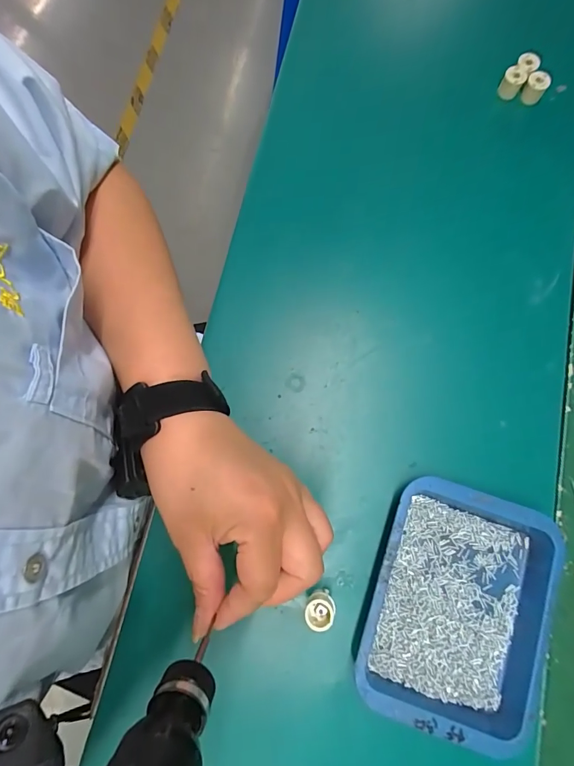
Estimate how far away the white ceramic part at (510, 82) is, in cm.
39.1
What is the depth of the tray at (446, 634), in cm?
28.8
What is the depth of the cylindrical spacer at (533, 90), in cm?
38.8
